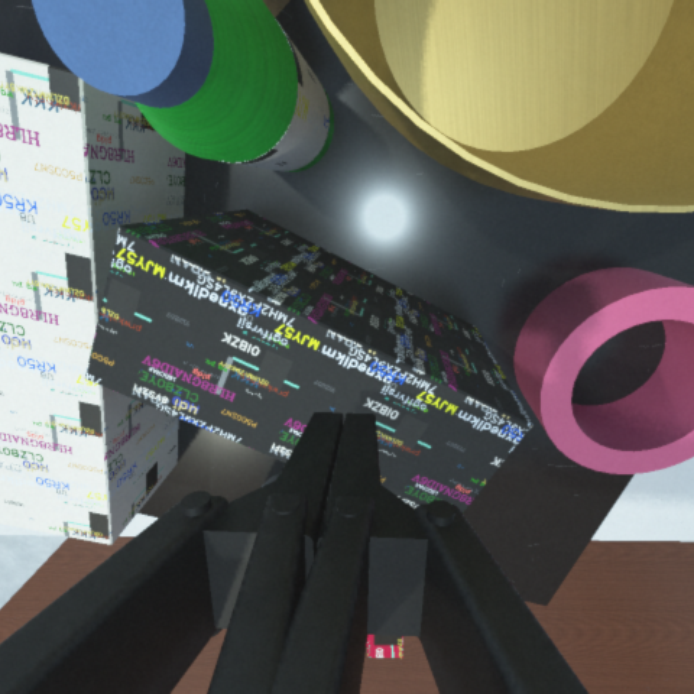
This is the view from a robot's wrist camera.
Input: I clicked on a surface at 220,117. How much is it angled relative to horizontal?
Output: Around 67 degrees
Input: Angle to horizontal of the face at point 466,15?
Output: Around 0 degrees
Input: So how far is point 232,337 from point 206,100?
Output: Around 7 centimeters
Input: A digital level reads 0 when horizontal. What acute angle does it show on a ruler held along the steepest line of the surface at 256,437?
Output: Around 0 degrees
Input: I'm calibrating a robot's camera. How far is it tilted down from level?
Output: Around 67 degrees
